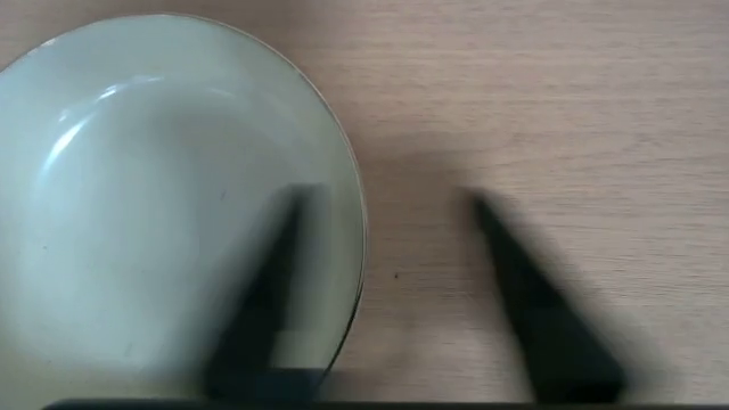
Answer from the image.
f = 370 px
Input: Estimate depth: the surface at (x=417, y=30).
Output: 147 mm
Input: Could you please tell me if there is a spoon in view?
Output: No, there is no spoon in view.
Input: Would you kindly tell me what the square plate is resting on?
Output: The plate is actually round, and it appears to be resting on a brownish tabletop.
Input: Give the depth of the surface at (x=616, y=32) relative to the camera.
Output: 142 mm
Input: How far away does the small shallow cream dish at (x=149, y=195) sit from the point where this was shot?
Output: 139 mm
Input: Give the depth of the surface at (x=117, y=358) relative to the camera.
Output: 134 mm
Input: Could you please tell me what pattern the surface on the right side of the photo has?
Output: Fine wood grain
